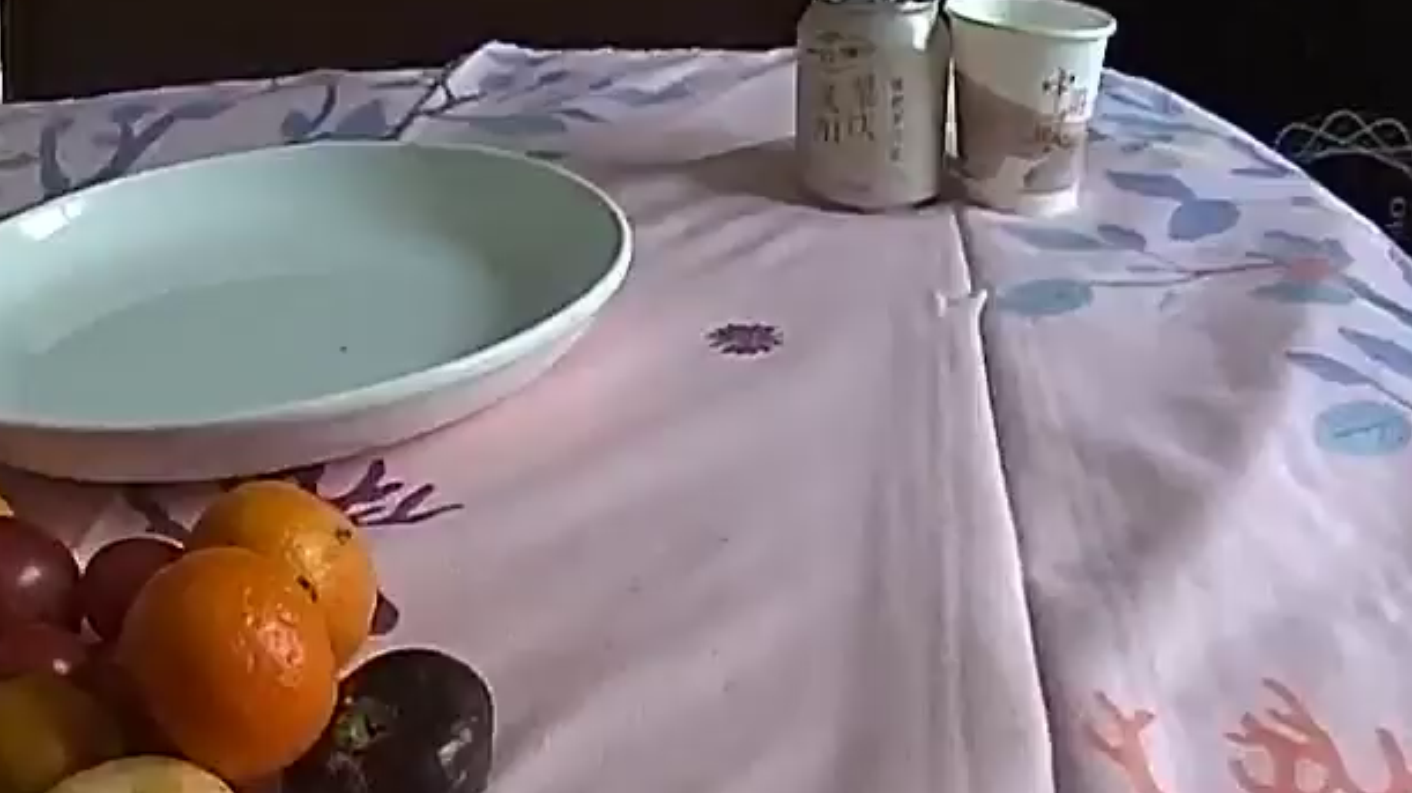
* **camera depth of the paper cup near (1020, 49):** 51.3 centimeters
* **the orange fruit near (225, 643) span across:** 3.8 centimeters
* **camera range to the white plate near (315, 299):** 49.1 centimeters
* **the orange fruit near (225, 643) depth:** 25.6 centimeters
